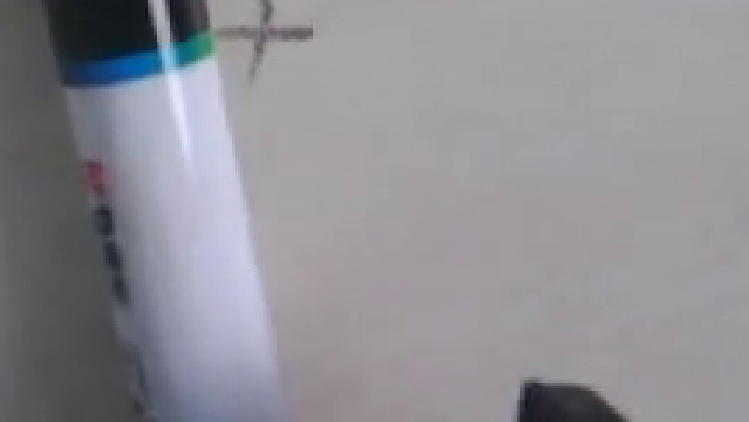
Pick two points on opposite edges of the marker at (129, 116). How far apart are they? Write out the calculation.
Actual span ≈ 1.5 cm
Edge pixels: (72, 129), (225, 95)
Span in the image = √((225 - 72)² + (129 - 95)²) = 157 px
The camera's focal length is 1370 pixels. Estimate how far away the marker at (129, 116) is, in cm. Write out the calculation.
Distance = focal length × actual span / span in the image = 1370 × 1.5 / 157 = 13.1 cm
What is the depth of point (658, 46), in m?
0.136
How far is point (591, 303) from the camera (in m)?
0.143
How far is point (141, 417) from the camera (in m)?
0.136
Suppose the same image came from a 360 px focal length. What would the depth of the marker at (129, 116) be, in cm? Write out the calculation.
Distance = focal length × actual span / span in the image = 360 × 1.5 / 157 = 3.4 cm
